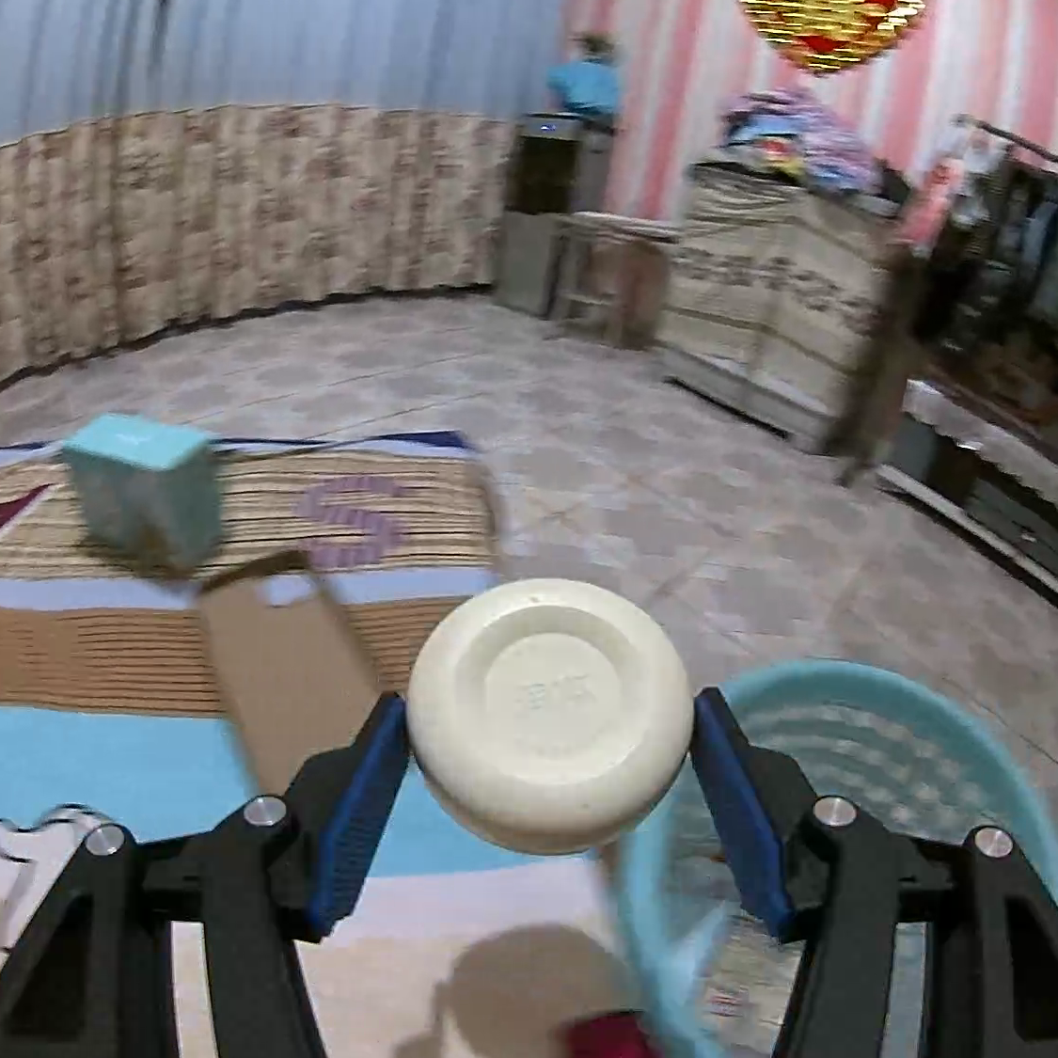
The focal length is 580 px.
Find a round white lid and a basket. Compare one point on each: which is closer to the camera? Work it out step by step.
Round white lid: pixel (546, 695), depth: about 11.0 cm
Basket: pixel (871, 737), depth: about 29.3 cm
Depths: 11.0 < 29.3
Closer to the camera: round white lid
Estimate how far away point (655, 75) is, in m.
2.009
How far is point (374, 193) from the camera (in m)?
2.187
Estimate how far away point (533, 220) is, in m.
2.457
